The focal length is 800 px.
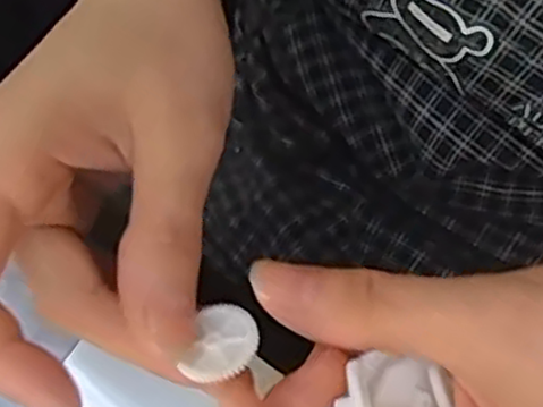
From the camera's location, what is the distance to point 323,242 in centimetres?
39.2

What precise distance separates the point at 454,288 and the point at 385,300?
1.7 cm

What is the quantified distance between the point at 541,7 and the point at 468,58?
0.033 meters

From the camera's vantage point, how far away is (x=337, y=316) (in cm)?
19.6

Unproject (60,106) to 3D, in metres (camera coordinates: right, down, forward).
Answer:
(-0.053, -0.024, 0.202)

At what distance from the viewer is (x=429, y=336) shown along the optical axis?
18.9 centimetres

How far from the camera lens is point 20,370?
181 millimetres

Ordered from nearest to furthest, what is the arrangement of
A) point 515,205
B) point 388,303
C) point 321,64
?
point 388,303
point 515,205
point 321,64

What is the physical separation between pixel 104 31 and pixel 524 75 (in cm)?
13.1

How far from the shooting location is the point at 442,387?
7.90 inches

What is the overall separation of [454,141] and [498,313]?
13.7 cm

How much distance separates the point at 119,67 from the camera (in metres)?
0.209

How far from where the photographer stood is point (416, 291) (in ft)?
0.636

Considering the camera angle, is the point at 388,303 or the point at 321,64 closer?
the point at 388,303

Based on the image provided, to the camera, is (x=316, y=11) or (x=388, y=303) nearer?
(x=388, y=303)

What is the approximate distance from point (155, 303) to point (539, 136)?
0.148 metres

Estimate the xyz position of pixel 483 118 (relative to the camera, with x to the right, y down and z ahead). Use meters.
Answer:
(0.080, -0.032, 0.308)

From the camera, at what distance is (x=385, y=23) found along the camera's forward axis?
0.926 feet

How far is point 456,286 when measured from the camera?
7.62 inches

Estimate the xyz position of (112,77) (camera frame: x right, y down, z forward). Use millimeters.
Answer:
(-41, -32, 207)

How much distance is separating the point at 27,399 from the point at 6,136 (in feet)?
0.209

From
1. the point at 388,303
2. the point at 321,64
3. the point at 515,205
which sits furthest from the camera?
the point at 321,64
